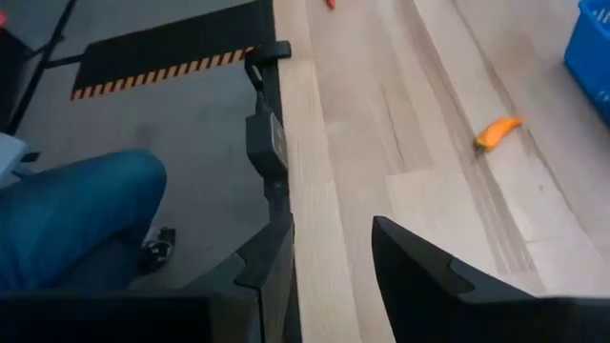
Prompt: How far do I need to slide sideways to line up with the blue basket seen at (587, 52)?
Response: 9.6 inches to the right, approximately.

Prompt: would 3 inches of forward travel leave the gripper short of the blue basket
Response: yes

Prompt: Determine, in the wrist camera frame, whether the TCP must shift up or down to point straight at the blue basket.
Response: I'd say up.

